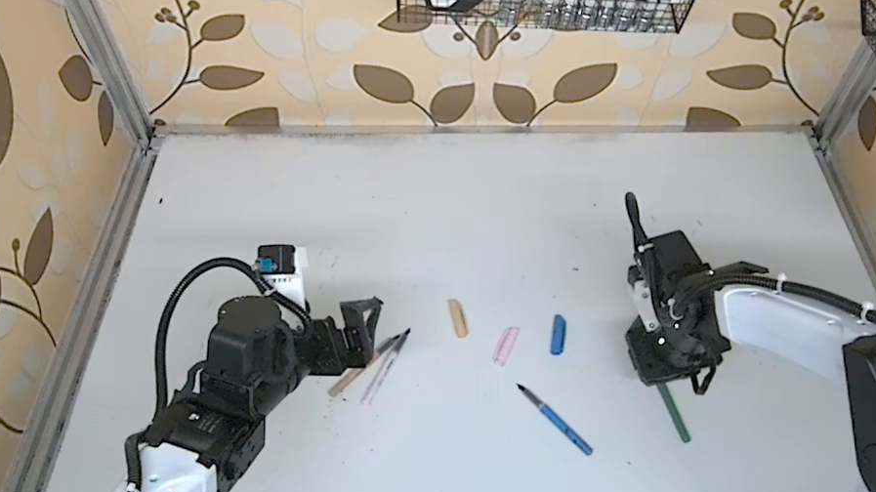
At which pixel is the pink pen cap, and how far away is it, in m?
(507, 341), 0.966 m
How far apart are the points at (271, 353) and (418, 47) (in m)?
0.622
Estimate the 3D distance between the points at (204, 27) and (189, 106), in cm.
17.4
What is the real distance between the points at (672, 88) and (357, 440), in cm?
75.4
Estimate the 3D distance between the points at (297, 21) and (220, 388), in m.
0.638
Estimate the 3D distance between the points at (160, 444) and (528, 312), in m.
0.550
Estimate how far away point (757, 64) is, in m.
1.155
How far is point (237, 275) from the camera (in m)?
0.729
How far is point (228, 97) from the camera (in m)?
1.201
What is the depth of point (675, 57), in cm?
114.2
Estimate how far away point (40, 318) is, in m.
0.983
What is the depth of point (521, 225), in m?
1.082
